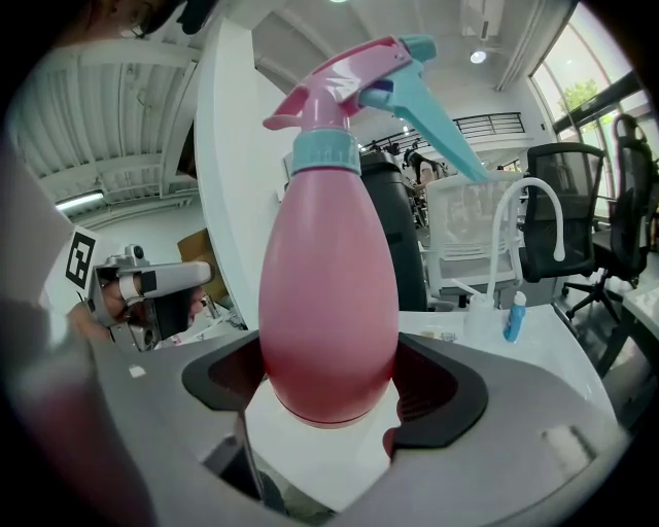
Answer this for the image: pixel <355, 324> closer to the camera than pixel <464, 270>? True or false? true
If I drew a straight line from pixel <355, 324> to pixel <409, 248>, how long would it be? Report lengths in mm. about 620 mm
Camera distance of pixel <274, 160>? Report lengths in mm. about 613 mm
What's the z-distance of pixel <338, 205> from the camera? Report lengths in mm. about 51 mm
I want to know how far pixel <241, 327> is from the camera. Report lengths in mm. about 700 mm
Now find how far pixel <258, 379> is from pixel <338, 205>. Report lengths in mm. about 92 mm
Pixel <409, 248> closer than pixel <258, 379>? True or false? false
